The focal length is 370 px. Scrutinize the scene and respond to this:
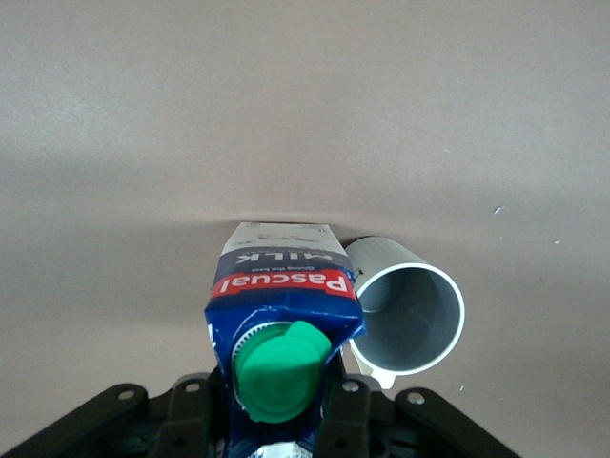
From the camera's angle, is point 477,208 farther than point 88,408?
Yes

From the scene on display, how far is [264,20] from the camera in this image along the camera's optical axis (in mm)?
292

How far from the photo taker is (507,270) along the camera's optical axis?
351 millimetres

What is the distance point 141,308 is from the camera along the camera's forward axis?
1.098 feet

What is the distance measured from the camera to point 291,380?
122 mm

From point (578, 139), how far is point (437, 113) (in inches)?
5.25

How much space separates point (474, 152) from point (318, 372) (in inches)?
10.76

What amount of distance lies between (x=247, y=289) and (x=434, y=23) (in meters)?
0.28

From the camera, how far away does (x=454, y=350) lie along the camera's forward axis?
14.37 inches

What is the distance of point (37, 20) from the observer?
282 mm

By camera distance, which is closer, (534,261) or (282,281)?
(282,281)

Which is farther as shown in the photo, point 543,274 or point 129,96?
point 543,274

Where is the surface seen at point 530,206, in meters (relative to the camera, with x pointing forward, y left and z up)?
(0.339, -0.206, 0.024)

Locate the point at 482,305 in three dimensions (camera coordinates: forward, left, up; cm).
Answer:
(35.7, -17.0, -7.0)

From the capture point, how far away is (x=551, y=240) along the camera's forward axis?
1.140ft

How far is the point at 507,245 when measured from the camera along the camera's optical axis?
1.134 feet

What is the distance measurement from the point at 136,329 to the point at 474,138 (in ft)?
1.15

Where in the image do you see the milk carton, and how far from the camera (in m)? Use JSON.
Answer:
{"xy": [278, 305], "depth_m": 0.130}
